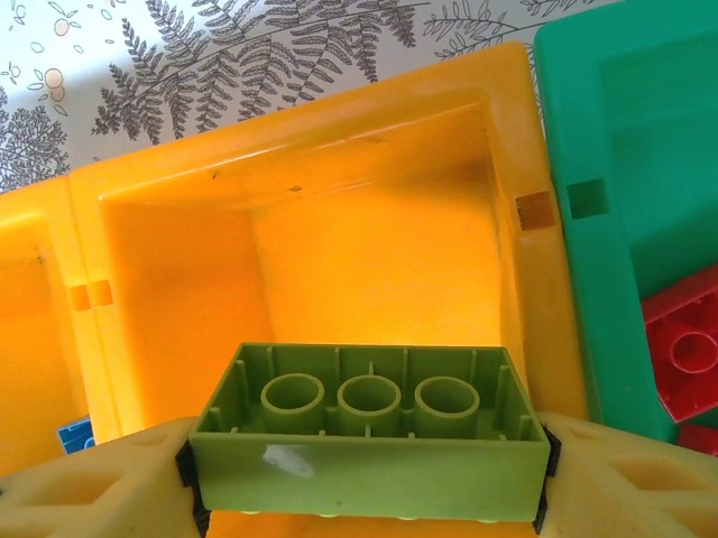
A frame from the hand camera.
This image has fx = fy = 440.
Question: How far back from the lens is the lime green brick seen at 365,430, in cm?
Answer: 8.4cm

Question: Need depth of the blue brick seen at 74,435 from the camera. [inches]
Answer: 7.8in

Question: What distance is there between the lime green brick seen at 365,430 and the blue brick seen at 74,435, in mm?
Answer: 181mm

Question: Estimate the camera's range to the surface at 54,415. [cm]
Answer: 21.4cm

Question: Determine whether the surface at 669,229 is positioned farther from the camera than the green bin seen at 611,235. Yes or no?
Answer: yes

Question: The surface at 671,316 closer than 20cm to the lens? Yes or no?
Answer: yes

